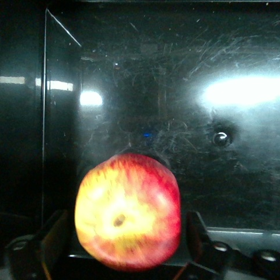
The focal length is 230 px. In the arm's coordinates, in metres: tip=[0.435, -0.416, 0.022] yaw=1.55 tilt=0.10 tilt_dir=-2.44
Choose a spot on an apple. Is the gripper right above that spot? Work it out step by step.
Apple: at (128, 210)
Going straight down, the gripper lands at: (127, 227)
Gap right in the picture ≈ 0.006 m
Gap up in the picture ≈ 0.026 m
Picture right, in the arm's axes = (cos(yaw), sin(yaw)) = (cos(1.55), sin(1.55)) = (0.021, 1.000)
Picture up, in the arm's axes = (-sin(yaw), cos(yaw)) = (-1.000, 0.021)
Move = gap right · picture right + gap up · picture up = 0.006 · (0.021, 1.000) + 0.026 · (-1.000, 0.021) = (-0.026, 0.007) m
New position = tip + move = (0.435, -0.416) + (-0.026, 0.007) = (0.409, -0.409) m
Distance to move = √((-0.026)² + 0.007²) = 0.027 m
Lined up (within 0.02 m)? 0.027 ≥ 0.02, so no
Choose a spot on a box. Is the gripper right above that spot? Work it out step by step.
Box: at (244, 146)
Going straight down, the gripper lands at: (127, 227)
Gap right in the picture ≈ 0.093 m
Gap up in the picture ≈ 0.057 m
Picture right, in the arm's axes = (cos(yaw), sin(yaw)) = (cos(1.55), sin(1.55)) = (0.021, 1.000)
Picture up, in the arm's axes = (-sin(yaw), cos(yaw)) = (-1.000, 0.021)
Move = gap right · picture right + gap up · picture up = 0.093 · (0.021, 1.000) + 0.057 · (-1.000, 0.021) = (-0.055, 0.094) m
New position = tip + move = (0.435, -0.416) + (-0.055, 0.094) = (0.380, -0.322) m
Distance to move = √((-0.055)² + 0.094²) = 0.109 m
Lined up (within 0.02 m)? 0.109 ≥ 0.02, so no
